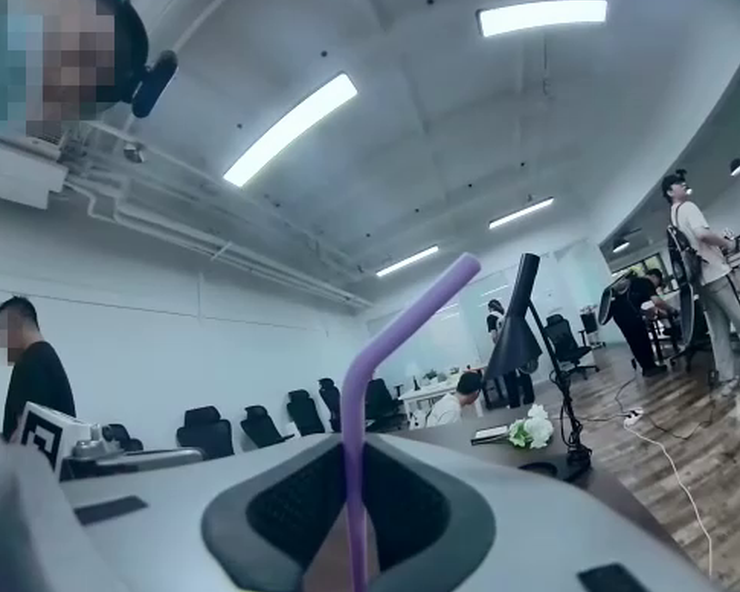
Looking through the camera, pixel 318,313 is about 4.19 m away.
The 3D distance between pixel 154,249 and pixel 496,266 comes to 5.54 m.
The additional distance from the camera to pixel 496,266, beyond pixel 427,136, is 1.64 m.
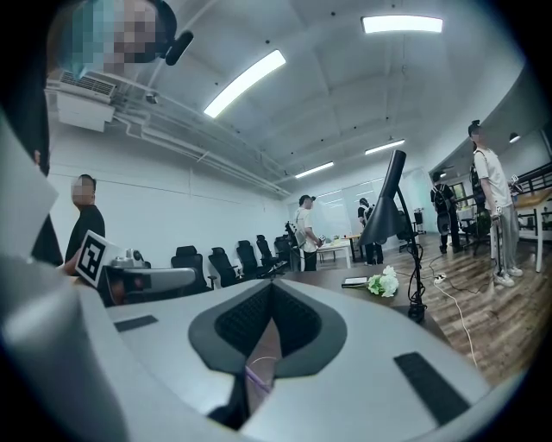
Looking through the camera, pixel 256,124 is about 2.71 m away.
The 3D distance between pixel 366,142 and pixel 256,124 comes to 3.56 m.
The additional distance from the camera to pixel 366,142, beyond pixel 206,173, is 0.78 m.
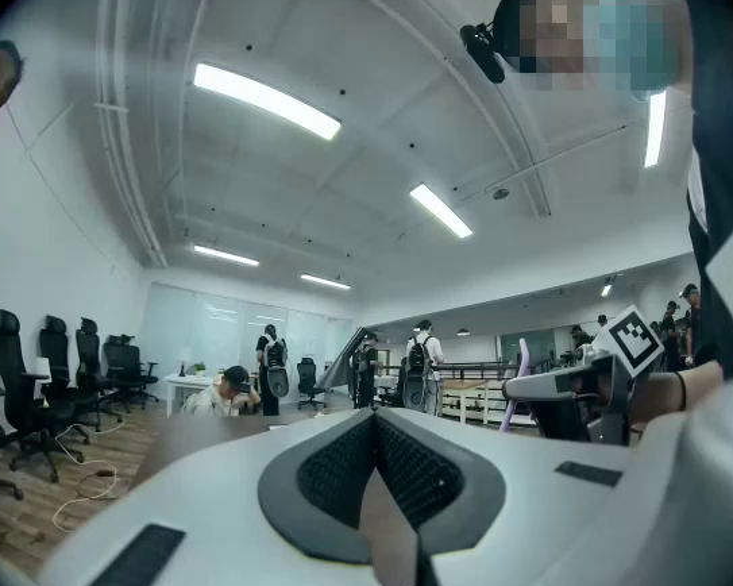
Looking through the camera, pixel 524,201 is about 2.83 m away.
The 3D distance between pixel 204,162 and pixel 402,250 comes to 4.28 m.
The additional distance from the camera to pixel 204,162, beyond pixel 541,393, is 2.19 m.
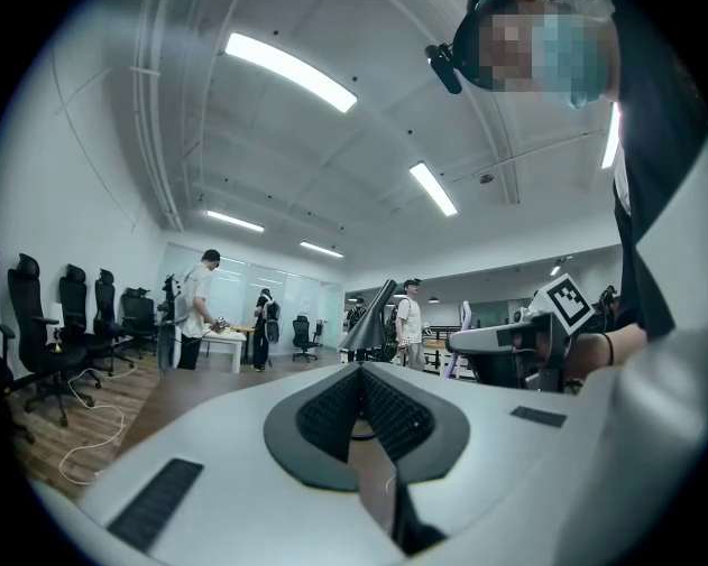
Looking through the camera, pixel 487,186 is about 2.48 m away.
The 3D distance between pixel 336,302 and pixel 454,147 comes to 4.98 m.
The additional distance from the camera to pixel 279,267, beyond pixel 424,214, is 0.75 m.
